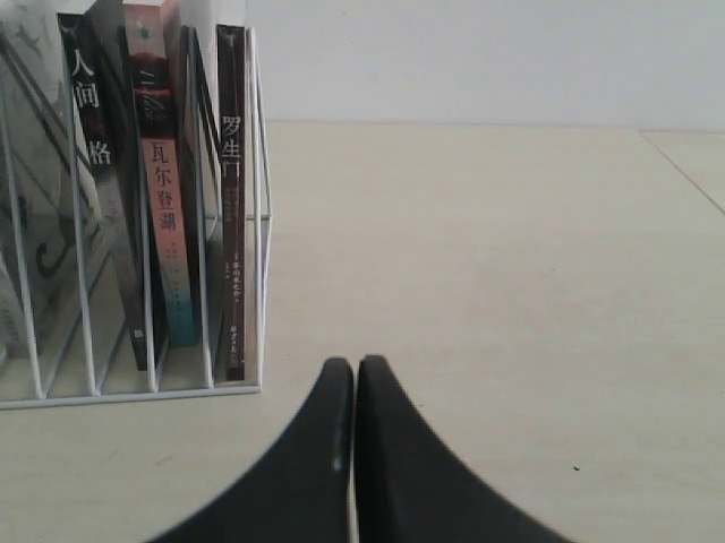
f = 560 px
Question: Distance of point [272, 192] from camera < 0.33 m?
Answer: No.

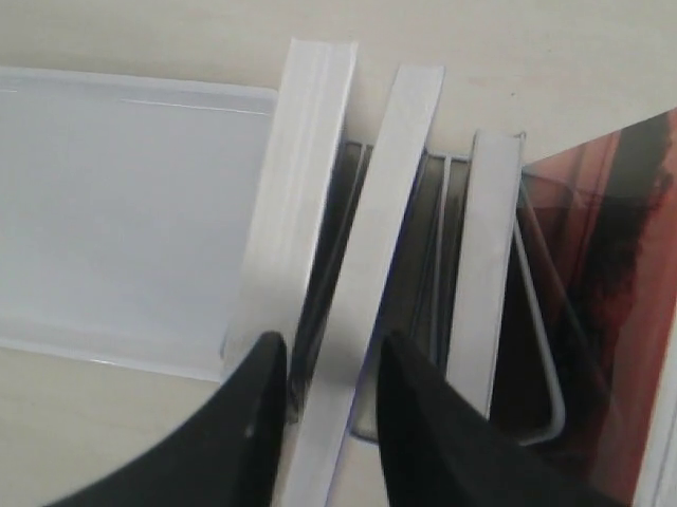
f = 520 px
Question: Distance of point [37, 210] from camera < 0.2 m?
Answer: No.

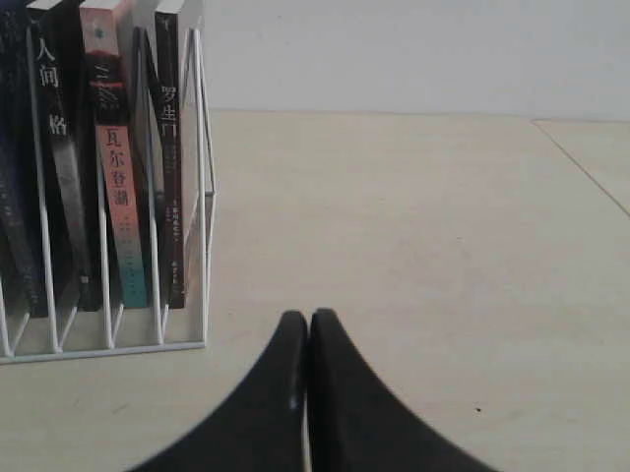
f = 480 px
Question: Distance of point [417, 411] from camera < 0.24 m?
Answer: No.

